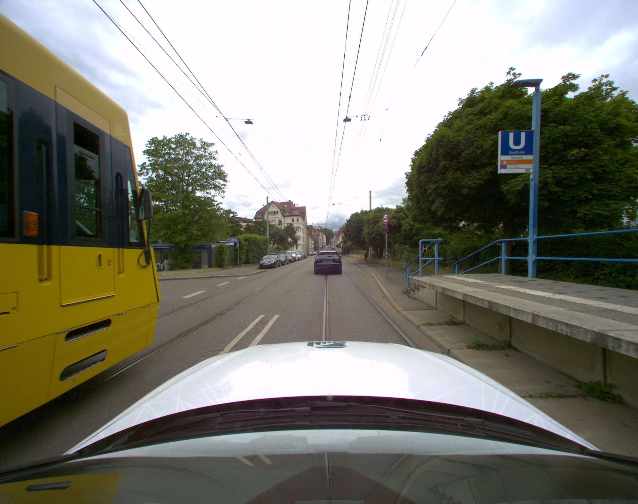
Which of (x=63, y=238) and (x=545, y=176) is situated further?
(x=545, y=176)

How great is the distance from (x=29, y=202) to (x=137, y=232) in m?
1.15

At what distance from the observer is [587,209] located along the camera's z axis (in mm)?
6142

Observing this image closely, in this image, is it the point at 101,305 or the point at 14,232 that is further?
the point at 101,305

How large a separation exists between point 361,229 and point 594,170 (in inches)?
963

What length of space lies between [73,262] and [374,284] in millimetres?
10924

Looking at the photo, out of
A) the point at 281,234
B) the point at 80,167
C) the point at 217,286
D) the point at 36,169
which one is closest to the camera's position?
the point at 36,169

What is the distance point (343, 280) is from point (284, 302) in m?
6.05

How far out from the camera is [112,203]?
259cm

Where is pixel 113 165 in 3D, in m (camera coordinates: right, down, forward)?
(-2.25, -0.90, 2.55)

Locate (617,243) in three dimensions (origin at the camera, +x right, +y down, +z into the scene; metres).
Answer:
(7.99, -0.19, 6.47)

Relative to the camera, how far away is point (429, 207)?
32.5 feet

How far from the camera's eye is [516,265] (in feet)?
31.1

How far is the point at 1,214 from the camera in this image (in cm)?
178

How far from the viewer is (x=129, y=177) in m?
2.85

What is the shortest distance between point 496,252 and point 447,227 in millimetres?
2367

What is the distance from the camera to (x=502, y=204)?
8241 millimetres

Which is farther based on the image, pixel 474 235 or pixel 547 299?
pixel 474 235

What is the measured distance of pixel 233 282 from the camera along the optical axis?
12919 millimetres

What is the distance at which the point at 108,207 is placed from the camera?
2.56 m

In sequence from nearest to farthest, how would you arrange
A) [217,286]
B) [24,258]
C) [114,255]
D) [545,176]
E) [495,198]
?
1. [24,258]
2. [114,255]
3. [545,176]
4. [495,198]
5. [217,286]

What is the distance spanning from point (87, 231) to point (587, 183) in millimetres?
10954

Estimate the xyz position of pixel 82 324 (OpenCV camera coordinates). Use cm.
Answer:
(-220, 66, 218)
